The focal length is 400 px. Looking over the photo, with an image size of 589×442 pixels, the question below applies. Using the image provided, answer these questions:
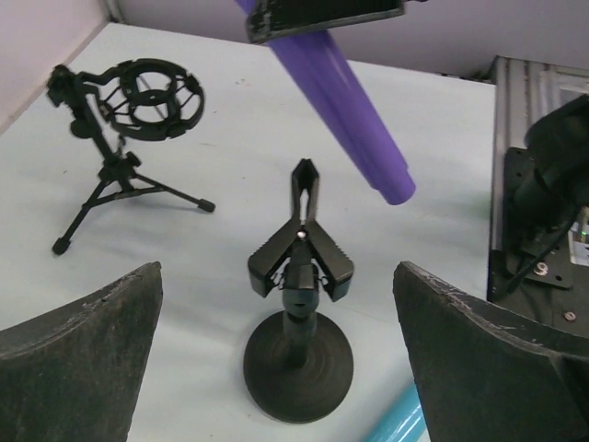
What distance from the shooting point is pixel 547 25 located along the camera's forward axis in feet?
1.999

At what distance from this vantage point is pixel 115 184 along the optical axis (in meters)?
0.530

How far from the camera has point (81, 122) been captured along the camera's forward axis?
0.378 m

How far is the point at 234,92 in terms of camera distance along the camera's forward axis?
63.0 cm

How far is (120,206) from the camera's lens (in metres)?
0.509

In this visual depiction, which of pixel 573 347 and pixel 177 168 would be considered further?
pixel 177 168

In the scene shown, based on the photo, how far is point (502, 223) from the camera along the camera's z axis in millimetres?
489

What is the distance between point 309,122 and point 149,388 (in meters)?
0.410

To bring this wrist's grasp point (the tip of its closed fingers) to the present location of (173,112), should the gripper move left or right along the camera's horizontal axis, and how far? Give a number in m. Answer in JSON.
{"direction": "left", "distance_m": 0.106}

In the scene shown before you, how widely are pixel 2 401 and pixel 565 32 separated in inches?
30.88

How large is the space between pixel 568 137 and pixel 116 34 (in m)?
0.737

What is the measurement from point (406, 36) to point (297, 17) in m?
0.553

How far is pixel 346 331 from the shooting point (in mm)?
419

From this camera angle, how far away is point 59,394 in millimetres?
79

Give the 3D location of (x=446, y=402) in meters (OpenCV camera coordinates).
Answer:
(0.039, 0.047, 0.103)

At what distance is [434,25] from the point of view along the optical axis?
653 mm

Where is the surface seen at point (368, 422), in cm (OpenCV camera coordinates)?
(6.9, 18.9, 37.3)

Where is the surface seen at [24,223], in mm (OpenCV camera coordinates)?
(-348, 3, 495)

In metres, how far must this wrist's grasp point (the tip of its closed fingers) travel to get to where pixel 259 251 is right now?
0.047

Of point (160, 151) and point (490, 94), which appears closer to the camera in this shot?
point (160, 151)

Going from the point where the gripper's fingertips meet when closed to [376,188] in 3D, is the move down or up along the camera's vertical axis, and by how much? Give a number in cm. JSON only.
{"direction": "up", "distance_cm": 4.3}

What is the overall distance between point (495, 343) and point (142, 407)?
387mm

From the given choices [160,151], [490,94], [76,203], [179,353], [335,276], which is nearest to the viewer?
[335,276]

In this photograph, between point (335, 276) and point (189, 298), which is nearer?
point (335, 276)

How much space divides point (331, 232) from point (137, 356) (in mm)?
379

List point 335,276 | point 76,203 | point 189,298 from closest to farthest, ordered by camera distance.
point 335,276 → point 189,298 → point 76,203

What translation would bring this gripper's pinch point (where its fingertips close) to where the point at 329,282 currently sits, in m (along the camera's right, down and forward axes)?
(0.023, 0.011, 0.045)
